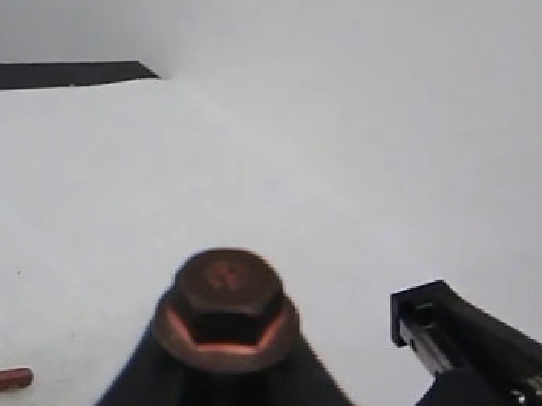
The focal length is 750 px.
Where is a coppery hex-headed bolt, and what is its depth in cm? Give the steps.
Position in the image: (224, 317)
Opposite edges: (174, 280), (289, 351)
Span in pixels = sqrt((289 - 174)**2 + (351 - 280)**2) = 135 px
Physical span ~ 1.8 cm
Depth = focal length * physical span / span in pixels = 750 * 1.8 / 135 = 10.0 cm
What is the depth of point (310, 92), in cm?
80.7
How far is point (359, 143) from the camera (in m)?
0.784
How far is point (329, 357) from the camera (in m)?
0.554
